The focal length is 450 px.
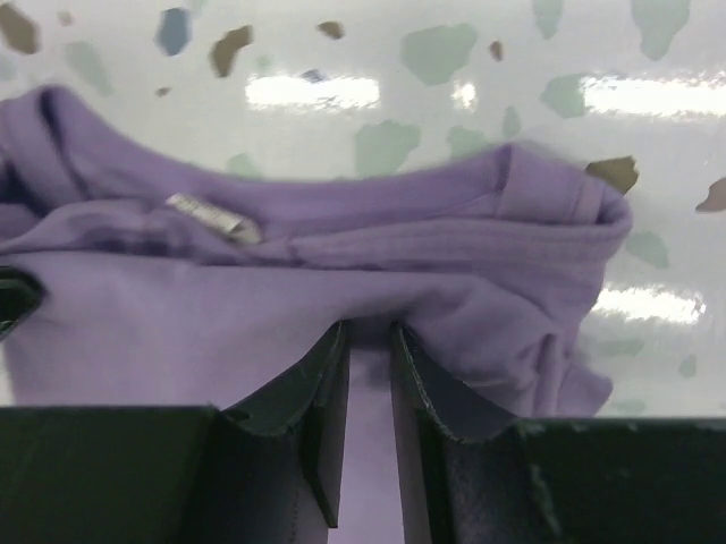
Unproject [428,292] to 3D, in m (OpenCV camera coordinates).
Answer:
(0.017, 0.004, 0.139)

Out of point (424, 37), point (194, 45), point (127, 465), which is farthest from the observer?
point (194, 45)

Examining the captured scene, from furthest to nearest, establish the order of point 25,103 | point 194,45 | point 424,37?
point 25,103 > point 194,45 > point 424,37

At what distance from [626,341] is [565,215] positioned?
50 millimetres

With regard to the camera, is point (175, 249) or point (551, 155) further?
point (175, 249)

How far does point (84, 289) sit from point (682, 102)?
7.95 inches

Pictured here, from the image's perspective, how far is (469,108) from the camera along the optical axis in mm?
133

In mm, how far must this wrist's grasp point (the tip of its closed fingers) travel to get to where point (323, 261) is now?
29

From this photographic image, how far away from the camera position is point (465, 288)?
0.137 m

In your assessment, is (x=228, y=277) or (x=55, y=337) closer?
(x=228, y=277)

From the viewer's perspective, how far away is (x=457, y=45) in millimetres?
127

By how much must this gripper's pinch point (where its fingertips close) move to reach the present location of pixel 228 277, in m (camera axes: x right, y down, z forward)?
(-0.049, -0.019, 0.006)

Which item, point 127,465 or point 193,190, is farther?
point 193,190

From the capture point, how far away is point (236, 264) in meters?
0.163

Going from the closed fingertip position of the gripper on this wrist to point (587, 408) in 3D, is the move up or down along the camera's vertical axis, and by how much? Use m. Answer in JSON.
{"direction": "down", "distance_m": 0.026}

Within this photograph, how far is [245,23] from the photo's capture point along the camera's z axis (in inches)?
5.59

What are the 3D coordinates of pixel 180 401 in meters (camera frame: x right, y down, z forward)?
(-0.076, 0.049, 0.177)

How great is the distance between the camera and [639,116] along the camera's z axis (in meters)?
0.121

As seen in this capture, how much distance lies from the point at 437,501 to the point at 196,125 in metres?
0.151

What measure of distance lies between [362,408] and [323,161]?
8.8cm

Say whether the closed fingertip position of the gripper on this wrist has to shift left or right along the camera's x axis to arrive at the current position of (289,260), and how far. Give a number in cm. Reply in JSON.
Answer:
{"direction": "left", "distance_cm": 2.7}

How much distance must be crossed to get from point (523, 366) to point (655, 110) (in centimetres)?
8.2

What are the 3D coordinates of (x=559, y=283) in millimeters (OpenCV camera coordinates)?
(56, 1, 134)

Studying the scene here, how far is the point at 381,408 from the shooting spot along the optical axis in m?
0.160

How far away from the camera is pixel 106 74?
163mm

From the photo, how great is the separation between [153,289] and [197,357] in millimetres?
30

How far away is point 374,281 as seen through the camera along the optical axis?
144 millimetres
